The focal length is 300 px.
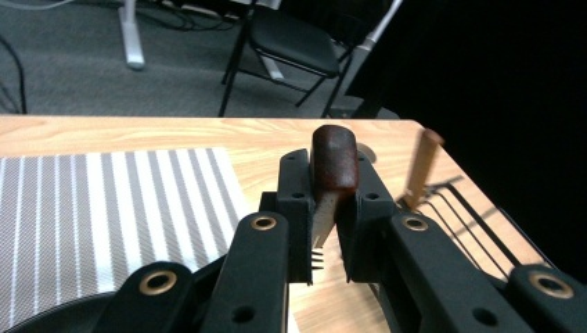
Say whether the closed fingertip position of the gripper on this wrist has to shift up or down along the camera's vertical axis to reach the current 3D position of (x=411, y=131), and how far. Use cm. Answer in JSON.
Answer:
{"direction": "up", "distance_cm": 8.4}

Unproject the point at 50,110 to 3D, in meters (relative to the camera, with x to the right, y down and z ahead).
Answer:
(-0.852, -0.198, 1.044)

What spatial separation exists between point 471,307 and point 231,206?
30.7cm

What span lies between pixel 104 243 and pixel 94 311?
0.218 ft

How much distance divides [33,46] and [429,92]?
5.549 ft

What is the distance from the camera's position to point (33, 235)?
0.244 metres

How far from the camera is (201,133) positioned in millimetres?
396

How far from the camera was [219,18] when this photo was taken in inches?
79.36

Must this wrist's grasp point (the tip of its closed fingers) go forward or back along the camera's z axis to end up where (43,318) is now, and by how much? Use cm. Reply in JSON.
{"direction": "forward", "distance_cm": 7.9}

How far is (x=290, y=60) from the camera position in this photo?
1.089 metres

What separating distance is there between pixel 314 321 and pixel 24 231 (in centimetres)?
26.4

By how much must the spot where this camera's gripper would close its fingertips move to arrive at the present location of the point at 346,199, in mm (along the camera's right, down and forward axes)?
(5, 1, -30)

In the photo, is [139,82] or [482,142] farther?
[139,82]

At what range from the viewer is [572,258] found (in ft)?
2.887

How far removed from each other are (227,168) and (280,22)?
1.016 meters

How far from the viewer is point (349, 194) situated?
0.268 feet

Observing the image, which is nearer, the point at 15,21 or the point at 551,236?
the point at 551,236

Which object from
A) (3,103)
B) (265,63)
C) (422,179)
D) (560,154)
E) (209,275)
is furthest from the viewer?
(265,63)

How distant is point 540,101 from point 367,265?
1.208 meters

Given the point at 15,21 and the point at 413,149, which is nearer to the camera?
the point at 413,149

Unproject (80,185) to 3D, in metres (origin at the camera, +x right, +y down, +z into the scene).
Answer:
(-0.204, 0.018, 0.286)

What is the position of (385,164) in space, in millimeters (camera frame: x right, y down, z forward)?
(160, -4, 523)

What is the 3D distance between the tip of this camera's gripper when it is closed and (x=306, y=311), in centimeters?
22.4

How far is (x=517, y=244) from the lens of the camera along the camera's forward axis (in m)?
0.518

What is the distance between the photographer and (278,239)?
6.6 cm

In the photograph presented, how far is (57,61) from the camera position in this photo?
1.199 m

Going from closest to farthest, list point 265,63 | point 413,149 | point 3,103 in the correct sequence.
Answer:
point 413,149 < point 3,103 < point 265,63
